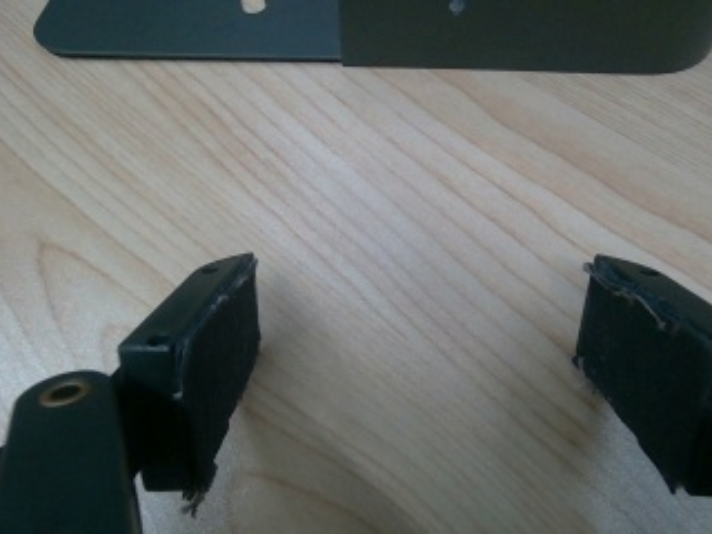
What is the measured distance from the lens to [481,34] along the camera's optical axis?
13.6cm

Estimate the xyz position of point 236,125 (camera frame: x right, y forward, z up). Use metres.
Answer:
(-0.034, 0.139, 0.040)

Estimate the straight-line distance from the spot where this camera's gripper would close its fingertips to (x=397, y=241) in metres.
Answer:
0.014

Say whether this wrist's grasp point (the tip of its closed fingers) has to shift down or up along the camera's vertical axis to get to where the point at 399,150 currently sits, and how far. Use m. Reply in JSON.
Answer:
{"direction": "up", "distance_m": 0.038}

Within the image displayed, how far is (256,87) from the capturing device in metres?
0.146

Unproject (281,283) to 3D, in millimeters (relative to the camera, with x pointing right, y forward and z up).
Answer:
(-17, 114, -4)

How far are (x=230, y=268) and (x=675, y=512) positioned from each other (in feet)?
0.307

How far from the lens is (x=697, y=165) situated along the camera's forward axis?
127 mm

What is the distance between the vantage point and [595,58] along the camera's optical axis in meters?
0.140

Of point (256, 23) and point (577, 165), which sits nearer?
point (577, 165)

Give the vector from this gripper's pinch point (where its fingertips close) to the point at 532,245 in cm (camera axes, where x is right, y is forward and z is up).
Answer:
(3.1, 0.5, 1.2)

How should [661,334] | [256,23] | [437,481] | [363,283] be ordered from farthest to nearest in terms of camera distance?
[256,23]
[363,283]
[437,481]
[661,334]

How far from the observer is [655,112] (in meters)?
0.137

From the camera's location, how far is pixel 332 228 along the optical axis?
121 millimetres

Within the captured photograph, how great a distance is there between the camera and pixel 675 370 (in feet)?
0.207

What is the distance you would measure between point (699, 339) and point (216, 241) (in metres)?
0.100

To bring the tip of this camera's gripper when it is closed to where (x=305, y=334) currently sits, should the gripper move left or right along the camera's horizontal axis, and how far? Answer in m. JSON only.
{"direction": "left", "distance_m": 0.023}

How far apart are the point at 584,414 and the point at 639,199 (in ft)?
0.198

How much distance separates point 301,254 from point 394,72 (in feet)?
0.226

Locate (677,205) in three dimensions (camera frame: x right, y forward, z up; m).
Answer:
(0.083, 0.121, 0.016)

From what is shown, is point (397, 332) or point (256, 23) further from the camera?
point (256, 23)

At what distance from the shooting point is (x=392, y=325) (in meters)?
0.108

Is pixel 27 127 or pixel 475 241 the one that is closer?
pixel 475 241

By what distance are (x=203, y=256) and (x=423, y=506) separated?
0.074 meters

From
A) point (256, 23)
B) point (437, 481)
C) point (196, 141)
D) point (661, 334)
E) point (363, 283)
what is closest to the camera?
point (661, 334)

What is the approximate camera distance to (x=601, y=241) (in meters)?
0.116

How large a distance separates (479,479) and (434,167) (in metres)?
0.077
